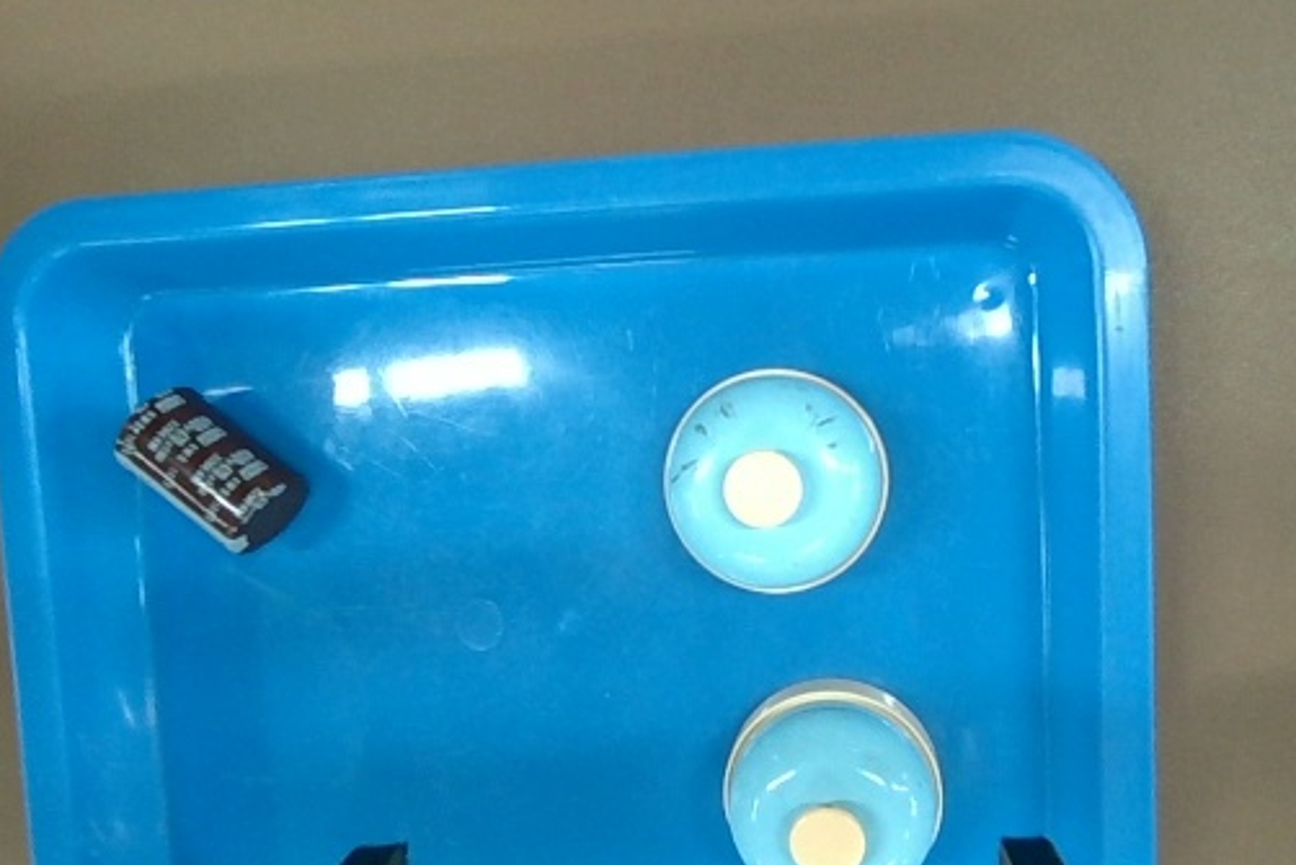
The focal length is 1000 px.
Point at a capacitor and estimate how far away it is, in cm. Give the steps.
Pixel: (182, 445)
Edges: (138, 410), (283, 526)
Size in pixels = sqrt((283 - 138)^2 + (526 - 410)^2) = 186 px
Actual size: about 5.2 cm
Depth = focal length * actual size / size in pixels = 1000 * 5.2 / 186 = 28.0 cm
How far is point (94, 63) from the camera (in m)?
0.315
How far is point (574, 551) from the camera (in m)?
0.306
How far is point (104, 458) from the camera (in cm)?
31.1
